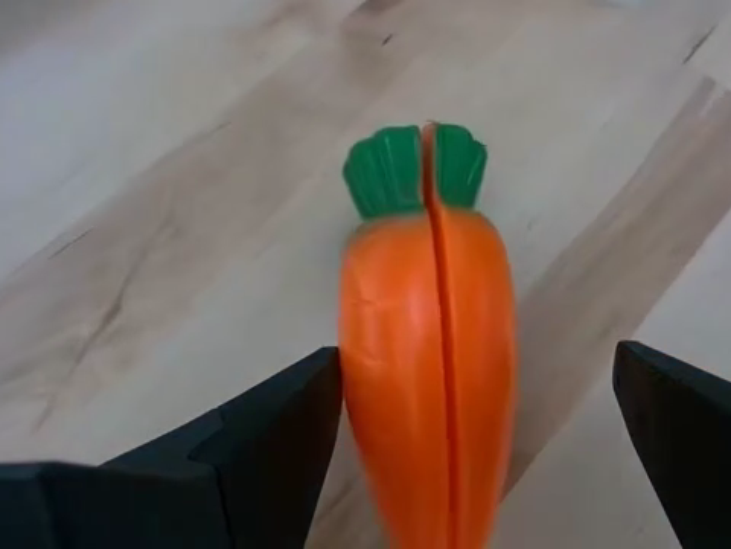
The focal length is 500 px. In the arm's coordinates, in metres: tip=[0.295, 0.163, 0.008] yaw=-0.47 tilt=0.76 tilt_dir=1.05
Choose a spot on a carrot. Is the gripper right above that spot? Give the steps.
Carrot: at (430, 388)
Going straight down, the gripper lands at: (476, 366)
Offset right in the image: about -0.011 m
Offset up in the image: about -0.009 m
Image right, in the arm's axes = (cos(yaw), sin(yaw)) = (cos(-0.47), sin(-0.47)) = (0.892, -0.453)
Image up, in the arm's axes = (-sin(yaw), cos(yaw)) = (0.453, 0.892)
Move = offset right * image right + offset up * image up = -0.011 * (0.892, -0.453) + (-0.009) * (0.453, 0.892) = (-0.014, -0.003) m
Goal = tip + move = (0.295, 0.163) + (-0.014, -0.003) = (0.281, 0.160) m
Distance to move = sqrt((-0.014)^2 + (-0.003)^2) = 0.014 m
Lined up (within 0.02 m)? 0.014 < 0.02, so yes
